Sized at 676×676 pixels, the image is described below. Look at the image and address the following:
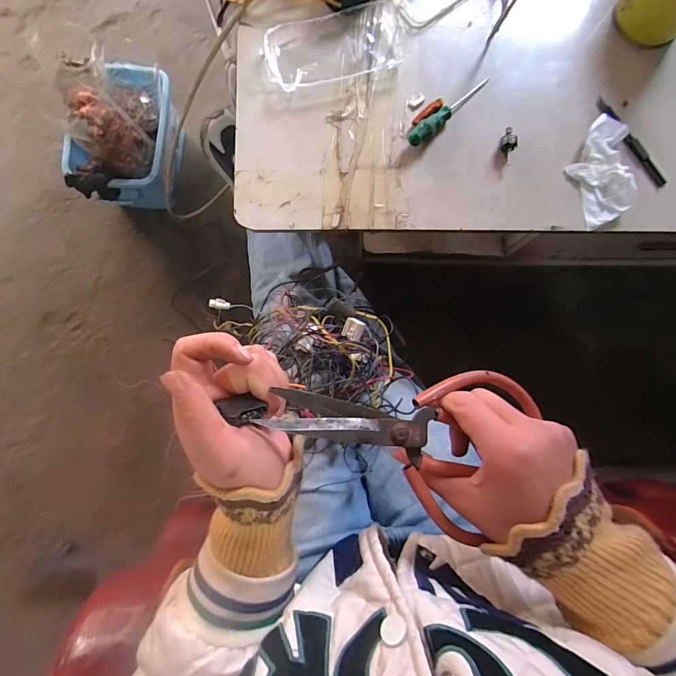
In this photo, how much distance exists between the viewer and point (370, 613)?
0.22 metres

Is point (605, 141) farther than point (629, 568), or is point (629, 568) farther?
point (605, 141)

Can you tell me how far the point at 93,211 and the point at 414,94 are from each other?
78.6cm

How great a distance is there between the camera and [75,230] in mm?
886

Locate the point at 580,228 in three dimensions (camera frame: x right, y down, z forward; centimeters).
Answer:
(29.8, -13.5, 46.6)

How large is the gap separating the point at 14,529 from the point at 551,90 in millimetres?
1299

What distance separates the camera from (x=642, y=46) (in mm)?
476

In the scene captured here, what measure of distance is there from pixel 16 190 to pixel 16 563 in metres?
0.86

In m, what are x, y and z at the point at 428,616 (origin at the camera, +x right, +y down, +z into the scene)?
(0.052, 0.159, 0.216)

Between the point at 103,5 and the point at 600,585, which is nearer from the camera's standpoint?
the point at 600,585

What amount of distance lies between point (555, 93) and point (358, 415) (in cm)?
50.0

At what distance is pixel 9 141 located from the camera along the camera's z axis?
899mm

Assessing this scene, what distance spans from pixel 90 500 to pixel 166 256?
58.9cm

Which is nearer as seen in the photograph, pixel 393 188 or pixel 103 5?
pixel 393 188

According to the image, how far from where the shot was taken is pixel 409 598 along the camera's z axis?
228 mm

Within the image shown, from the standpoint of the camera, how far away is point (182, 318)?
0.89 metres

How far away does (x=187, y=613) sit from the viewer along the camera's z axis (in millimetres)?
256

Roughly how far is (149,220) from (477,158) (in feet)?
2.45

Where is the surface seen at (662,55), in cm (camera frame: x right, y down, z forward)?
(40.7, -35.4, 47.5)

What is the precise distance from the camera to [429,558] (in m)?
0.29

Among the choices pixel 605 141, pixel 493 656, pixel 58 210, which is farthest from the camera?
pixel 58 210

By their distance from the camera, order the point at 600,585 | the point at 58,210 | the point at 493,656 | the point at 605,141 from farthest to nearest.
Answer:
the point at 58,210 → the point at 605,141 → the point at 600,585 → the point at 493,656

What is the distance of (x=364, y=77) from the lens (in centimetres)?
48.0
